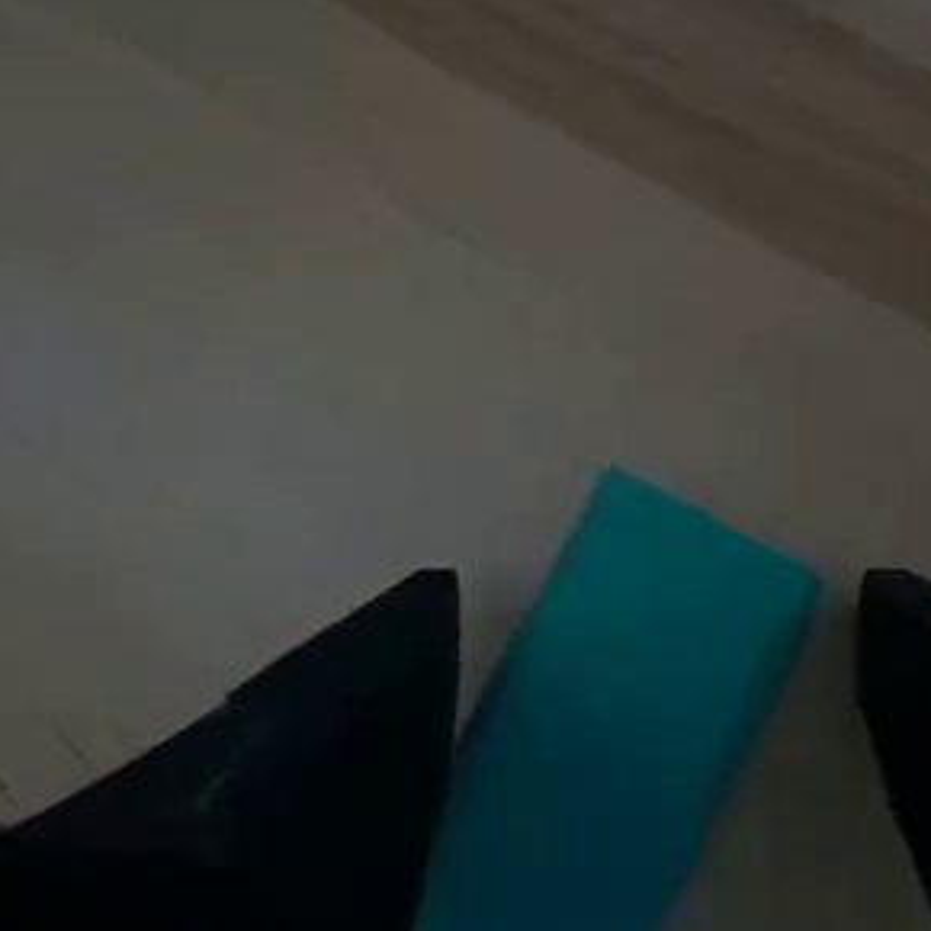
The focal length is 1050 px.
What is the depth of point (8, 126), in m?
0.138
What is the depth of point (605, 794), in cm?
10.1
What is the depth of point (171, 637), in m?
0.121
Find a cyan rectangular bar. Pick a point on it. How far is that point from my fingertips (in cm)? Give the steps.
Where the fingertips would meet: pixel (669, 602), depth ≈ 10.9 cm
Cyan rectangular bar: pixel (608, 691), depth ≈ 10.2 cm
Ahead = object depth - fingertip depth = 10.2 - 10.9 = -0.7 cm
Right of the fingertips ≈ -0.7 cm
Down from the fingertips ≈ 0.8 cm
Straight-line distance = √(ahead² + right² + down²) = √((-0.7)² + (-0.7)² + 0.8²) = 1.3 cm
